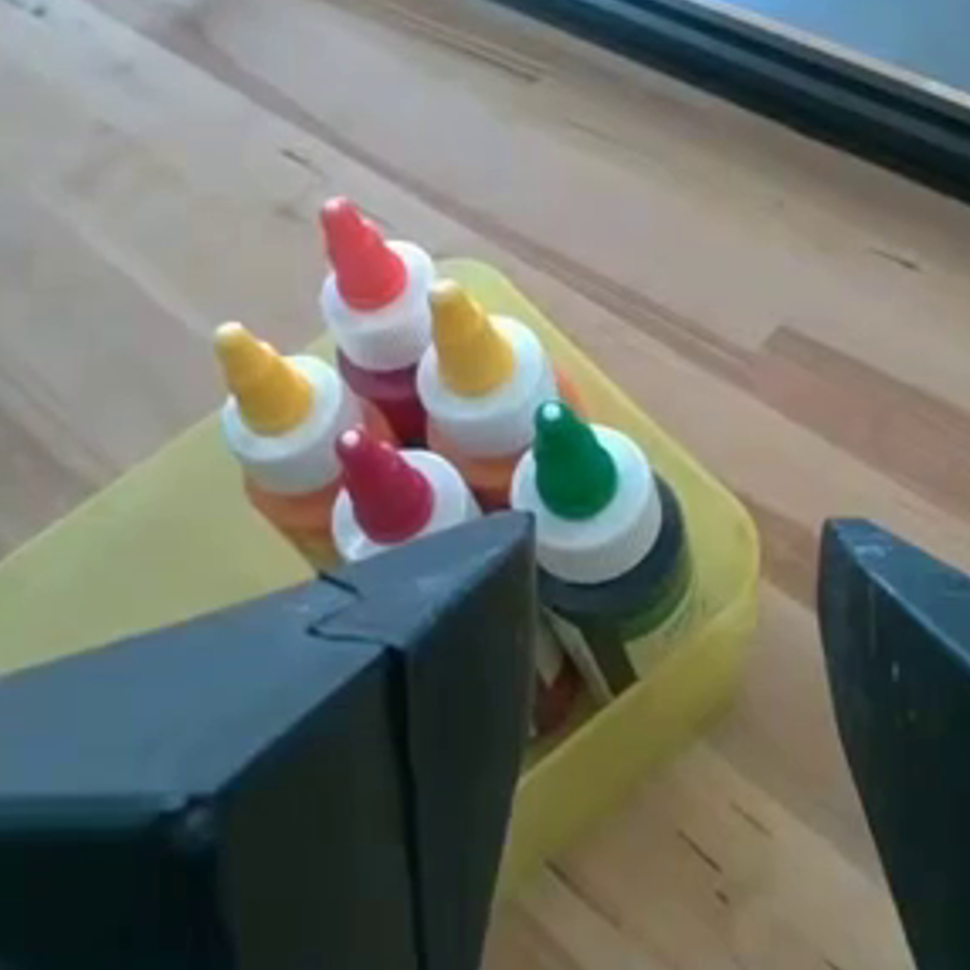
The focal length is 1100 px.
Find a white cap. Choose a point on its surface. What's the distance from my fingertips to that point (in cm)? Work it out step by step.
Where the fingertips would meet: pixel (693, 560), depth: about 10.9 cm
White cap: pixel (289, 466), depth: about 23.0 cm
Forward = object depth - fingertip depth = 23.0 - 10.9 = 12.1 cm
Right of the fingertips: about -7.3 cm
Down from the fingertips: about 0.1 cm
Straight-line distance = sqrt(forward^2 + right^2 + down^2) = sqrt(12.1^2 + (-7.3)^2 + 0.1^2) = 14.1 cm
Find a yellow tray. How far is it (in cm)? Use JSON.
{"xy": [164, 551], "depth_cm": 31.9}
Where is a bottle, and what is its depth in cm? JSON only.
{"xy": [615, 588], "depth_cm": 21.8}
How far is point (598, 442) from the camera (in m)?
0.212
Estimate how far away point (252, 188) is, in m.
0.425
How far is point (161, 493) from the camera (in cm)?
31.6
